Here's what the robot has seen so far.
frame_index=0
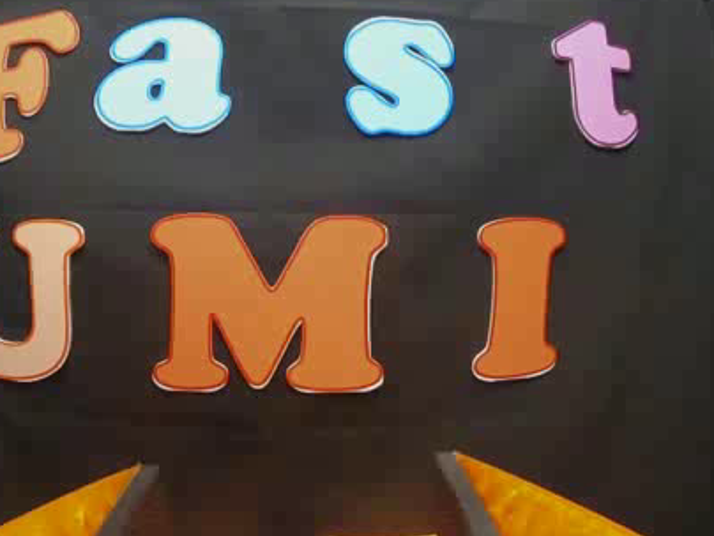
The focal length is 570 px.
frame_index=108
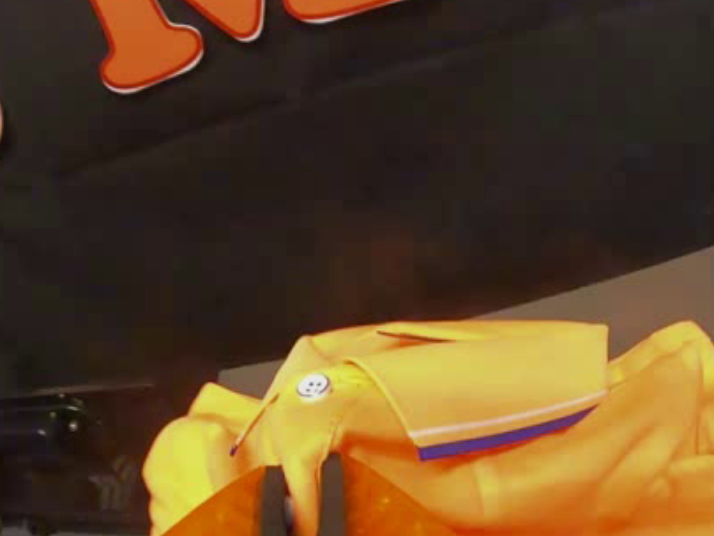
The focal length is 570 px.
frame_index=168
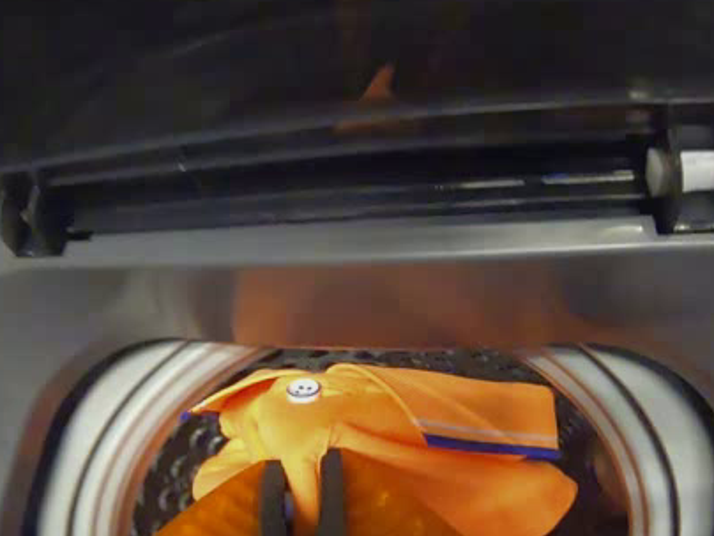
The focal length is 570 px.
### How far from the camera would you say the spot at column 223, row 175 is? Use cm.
18.2 cm from the camera.

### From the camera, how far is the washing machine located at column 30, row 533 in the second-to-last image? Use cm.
Close to 53.9 cm.

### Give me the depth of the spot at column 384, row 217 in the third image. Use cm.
It's roughly 16.8 cm from the lens.

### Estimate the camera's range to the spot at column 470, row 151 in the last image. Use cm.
Around 16.2 cm.

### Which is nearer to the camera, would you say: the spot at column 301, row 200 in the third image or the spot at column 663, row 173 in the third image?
Going with the spot at column 663, row 173 in the third image.

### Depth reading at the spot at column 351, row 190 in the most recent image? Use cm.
About 17.6 cm.

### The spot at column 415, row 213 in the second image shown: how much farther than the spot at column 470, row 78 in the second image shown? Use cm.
Estimated 9.8 cm.

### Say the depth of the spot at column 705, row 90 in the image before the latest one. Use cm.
It's 57.5 cm away.

